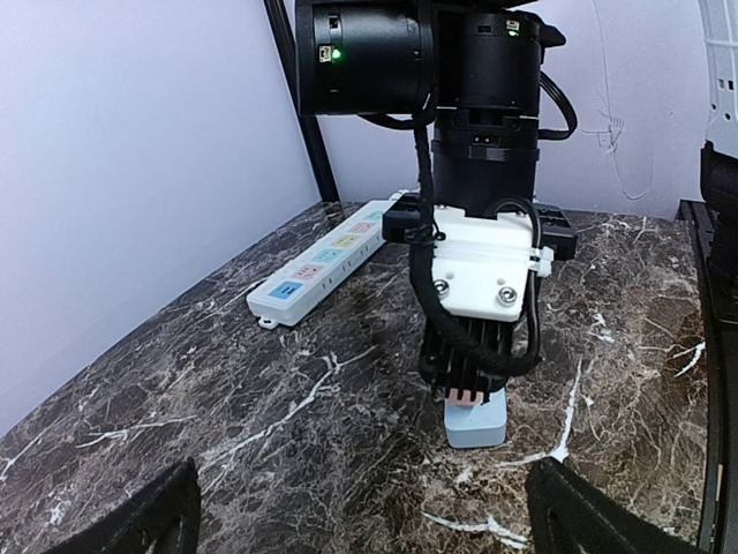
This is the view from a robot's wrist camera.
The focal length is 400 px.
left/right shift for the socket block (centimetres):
7.5 to the right
